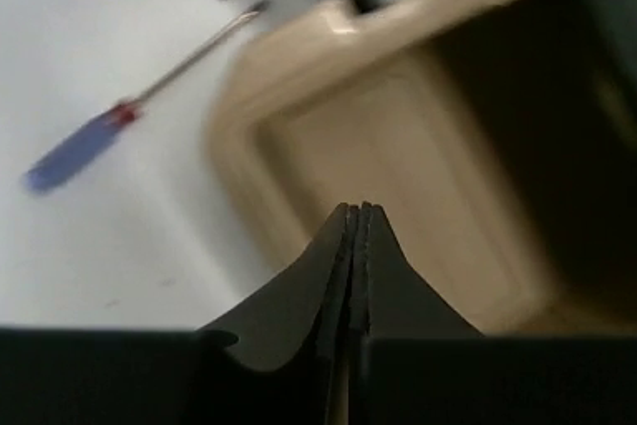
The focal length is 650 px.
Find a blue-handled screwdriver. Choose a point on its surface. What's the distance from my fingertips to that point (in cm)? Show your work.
Where the fingertips would meet: at (359, 220), depth ≈ 14.9 cm
Blue-handled screwdriver: at (93, 138), depth ≈ 37.3 cm
Forward = object depth - fingertip depth = 37.3 - 14.9 = 22.4 cm
Right of the fingertips ≈ -16.3 cm
Down from the fingertips ≈ -2.2 cm
Distance = √(forward² + right² + down²) = √(22.4² + (-16.3)² + (-2.2)²) = 27.8 cm
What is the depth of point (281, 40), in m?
0.228
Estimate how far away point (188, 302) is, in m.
0.398
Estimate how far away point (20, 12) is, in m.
0.369
